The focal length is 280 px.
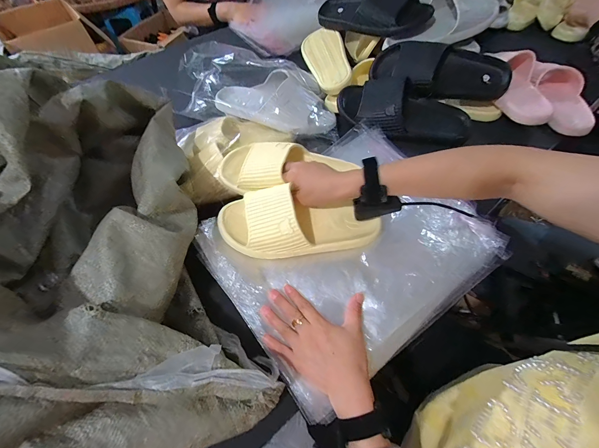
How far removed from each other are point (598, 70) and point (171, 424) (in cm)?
114.3

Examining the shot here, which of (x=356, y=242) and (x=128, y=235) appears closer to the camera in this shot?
(x=128, y=235)

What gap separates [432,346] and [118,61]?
134.9cm

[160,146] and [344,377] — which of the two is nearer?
[344,377]

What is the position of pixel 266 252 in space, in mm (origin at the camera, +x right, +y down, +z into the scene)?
(-50, 42, 418)

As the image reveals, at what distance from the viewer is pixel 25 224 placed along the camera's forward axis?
36.1 cm

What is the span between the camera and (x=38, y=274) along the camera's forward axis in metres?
0.34

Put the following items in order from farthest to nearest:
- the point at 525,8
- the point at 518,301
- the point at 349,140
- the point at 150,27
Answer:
the point at 150,27
the point at 525,8
the point at 518,301
the point at 349,140

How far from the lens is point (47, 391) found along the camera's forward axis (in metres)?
0.23

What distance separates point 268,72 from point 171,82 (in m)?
0.55

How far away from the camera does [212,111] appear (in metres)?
0.67

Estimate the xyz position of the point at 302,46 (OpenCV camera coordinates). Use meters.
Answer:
(0.008, -0.481, 0.756)

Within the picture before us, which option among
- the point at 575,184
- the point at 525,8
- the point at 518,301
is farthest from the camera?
the point at 525,8

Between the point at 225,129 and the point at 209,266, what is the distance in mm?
291

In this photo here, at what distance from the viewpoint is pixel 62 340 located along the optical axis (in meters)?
0.26

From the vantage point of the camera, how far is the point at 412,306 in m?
0.39

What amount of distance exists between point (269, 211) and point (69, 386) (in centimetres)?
27.8

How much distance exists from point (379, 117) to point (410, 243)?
28.2 cm

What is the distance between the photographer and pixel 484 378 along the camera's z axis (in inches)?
14.70

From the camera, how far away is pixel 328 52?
2.335ft

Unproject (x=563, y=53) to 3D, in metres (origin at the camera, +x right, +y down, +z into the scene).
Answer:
(0.740, -0.477, 0.782)

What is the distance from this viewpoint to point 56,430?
0.26 metres

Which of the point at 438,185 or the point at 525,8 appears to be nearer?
the point at 438,185
